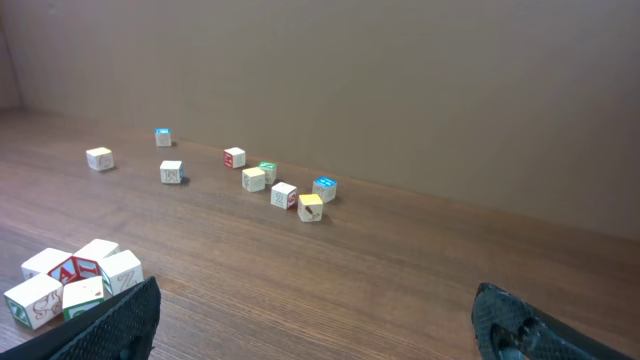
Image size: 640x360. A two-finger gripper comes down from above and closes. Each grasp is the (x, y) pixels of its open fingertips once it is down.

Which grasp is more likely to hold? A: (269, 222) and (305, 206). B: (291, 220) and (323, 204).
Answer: B

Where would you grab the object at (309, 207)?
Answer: [[292, 213], [325, 211]]

